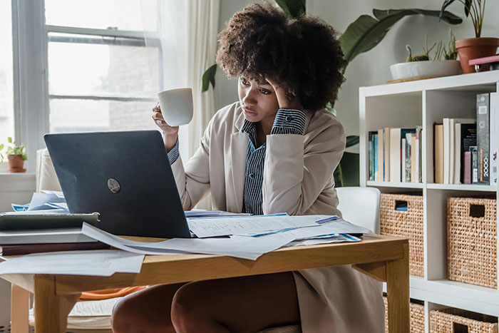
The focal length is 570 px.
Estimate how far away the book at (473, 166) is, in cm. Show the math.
Edges: (473, 146), (475, 183)
True span ≈ 14.1 cm
Span in pixels = sqrt((475 - 473)^2 + (183 - 146)^2) = 37 px
Distance from the camera = focal length * true span / span in pixels = 570 * 14.1 / 37 = 217.2 cm
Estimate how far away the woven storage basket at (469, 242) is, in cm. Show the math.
Edges: (472, 197), (472, 284)
True span ≈ 33.1 cm
Span in pixels = 284 - 197 = 87 px
Distance from the camera = focal length * true span / span in pixels = 570 * 33.1 / 87 = 216.9 cm
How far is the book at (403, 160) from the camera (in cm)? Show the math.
Edges: (403, 138), (403, 182)
True span ≈ 18.9 cm
Span in pixels = 182 - 138 = 44 px
Distance from the camera = focal length * true span / span in pixels = 570 * 18.9 / 44 = 244.8 cm
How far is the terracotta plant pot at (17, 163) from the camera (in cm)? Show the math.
Edges: (16, 154), (16, 172)
True span ≈ 9.7 cm
Span in pixels = 172 - 154 = 18 px
Distance from the camera = focal length * true span / span in pixels = 570 * 9.7 / 18 = 307.2 cm
